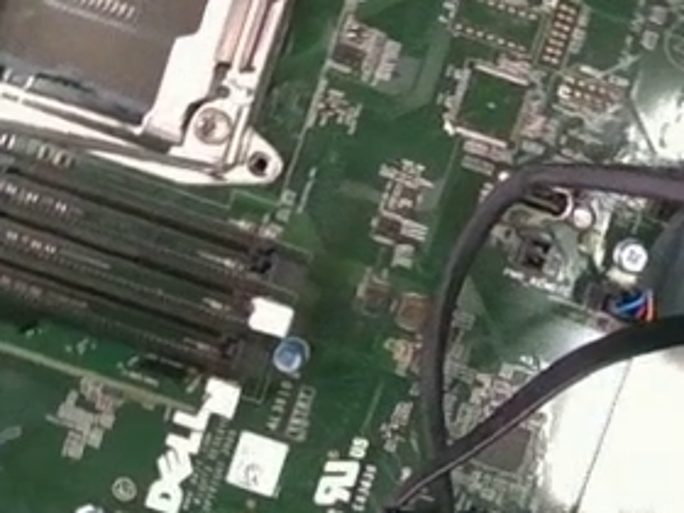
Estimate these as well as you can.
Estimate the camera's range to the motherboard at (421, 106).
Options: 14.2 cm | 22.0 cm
22.0 cm
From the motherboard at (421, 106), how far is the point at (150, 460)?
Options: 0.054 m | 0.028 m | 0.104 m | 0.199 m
0.104 m
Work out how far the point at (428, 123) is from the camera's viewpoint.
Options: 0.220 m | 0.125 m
0.220 m
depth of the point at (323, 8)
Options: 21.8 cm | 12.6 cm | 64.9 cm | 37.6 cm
21.8 cm
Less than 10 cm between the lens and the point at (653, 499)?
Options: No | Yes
No
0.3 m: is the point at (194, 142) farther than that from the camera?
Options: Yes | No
No
